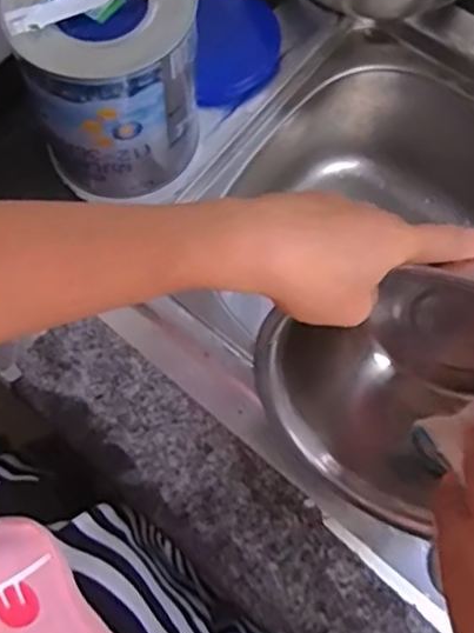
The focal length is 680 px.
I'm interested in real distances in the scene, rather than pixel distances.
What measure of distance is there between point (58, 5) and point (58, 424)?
0.985 ft

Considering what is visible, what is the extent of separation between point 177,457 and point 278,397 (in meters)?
0.109

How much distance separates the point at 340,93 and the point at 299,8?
0.093 meters

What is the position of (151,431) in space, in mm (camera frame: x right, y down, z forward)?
(-65, 80, 520)

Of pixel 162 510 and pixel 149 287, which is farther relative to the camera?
pixel 162 510

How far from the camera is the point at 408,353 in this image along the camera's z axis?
1.700 ft

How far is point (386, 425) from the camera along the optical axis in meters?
0.515

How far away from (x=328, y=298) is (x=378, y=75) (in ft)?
1.312

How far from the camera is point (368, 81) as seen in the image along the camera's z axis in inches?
26.32

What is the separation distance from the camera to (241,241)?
31.3 cm

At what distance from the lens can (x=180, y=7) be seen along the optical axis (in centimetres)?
42.4

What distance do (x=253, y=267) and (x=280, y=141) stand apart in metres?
0.399

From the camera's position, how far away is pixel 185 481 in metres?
0.513

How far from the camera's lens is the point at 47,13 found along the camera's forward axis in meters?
0.390

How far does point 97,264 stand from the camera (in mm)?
313

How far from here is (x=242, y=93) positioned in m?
0.593

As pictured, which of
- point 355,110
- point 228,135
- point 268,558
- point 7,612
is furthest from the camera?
point 355,110

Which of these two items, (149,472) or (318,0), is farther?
(318,0)

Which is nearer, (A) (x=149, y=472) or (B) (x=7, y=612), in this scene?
(B) (x=7, y=612)

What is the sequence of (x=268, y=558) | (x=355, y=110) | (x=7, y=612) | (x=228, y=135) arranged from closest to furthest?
(x=7, y=612)
(x=268, y=558)
(x=228, y=135)
(x=355, y=110)

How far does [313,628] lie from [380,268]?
27.2cm

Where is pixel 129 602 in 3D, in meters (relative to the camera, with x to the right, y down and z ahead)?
(-0.066, 0.165, 0.436)

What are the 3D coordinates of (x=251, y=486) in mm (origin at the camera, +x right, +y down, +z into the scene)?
(7, 115, 517)
